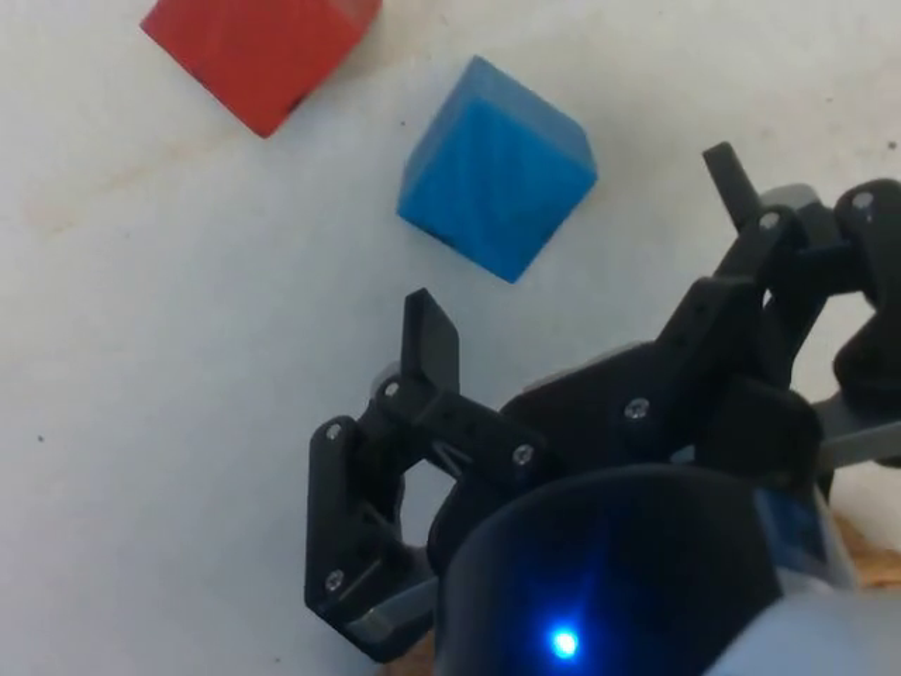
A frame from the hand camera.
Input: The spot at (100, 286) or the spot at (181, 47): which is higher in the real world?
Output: The spot at (181, 47)
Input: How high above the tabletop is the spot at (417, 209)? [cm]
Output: Approximately 5.2 centimeters
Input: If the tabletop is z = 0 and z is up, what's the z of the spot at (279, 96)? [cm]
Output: Approximately 5.1 centimeters
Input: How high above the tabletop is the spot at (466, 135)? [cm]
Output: Approximately 5.2 centimeters
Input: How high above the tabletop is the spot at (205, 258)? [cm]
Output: Approximately 0.0 centimeters
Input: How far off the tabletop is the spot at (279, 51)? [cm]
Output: Approximately 5.1 centimeters
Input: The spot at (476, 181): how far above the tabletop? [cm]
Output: Approximately 5.3 centimeters
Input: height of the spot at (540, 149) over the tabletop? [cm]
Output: Approximately 5.3 centimeters
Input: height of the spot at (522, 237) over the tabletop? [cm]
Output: Approximately 5.4 centimeters
